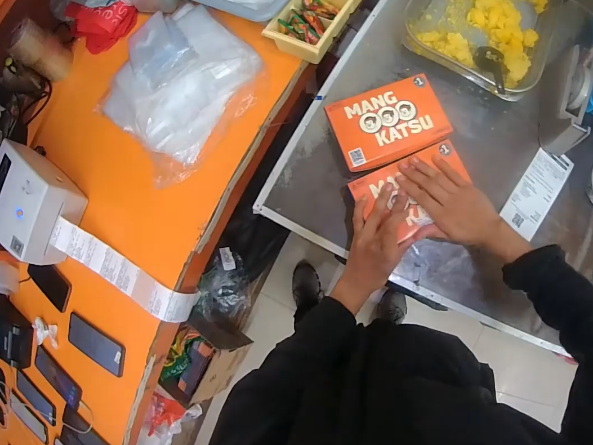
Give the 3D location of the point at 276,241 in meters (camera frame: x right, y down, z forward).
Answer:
(-0.075, 0.068, 1.285)

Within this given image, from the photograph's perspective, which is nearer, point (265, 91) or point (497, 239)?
point (497, 239)

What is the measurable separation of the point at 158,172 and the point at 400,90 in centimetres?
44.7

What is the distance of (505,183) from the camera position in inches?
20.17

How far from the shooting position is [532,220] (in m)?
0.50

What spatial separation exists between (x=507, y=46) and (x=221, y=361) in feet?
3.54

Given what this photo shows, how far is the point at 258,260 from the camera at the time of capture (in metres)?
1.21

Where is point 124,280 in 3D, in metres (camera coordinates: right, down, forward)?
(-0.338, 0.118, 0.612)

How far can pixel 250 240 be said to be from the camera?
119.8 centimetres

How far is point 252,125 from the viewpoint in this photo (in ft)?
1.96

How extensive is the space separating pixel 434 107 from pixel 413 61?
0.14 metres

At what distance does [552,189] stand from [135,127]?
78.6 cm

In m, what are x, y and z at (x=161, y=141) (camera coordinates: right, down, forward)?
(-0.260, -0.143, 0.613)

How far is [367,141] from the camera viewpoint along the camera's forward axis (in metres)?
0.49

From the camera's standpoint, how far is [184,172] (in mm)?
595

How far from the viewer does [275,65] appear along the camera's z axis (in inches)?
25.02

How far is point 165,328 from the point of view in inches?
23.70

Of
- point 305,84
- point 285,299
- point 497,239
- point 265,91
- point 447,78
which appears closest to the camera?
point 497,239

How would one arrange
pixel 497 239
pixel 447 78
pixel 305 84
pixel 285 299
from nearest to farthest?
pixel 497 239 < pixel 447 78 < pixel 305 84 < pixel 285 299

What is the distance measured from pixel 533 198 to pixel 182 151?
0.63 metres

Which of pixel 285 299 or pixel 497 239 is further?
pixel 285 299

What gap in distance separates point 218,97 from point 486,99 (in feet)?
1.62
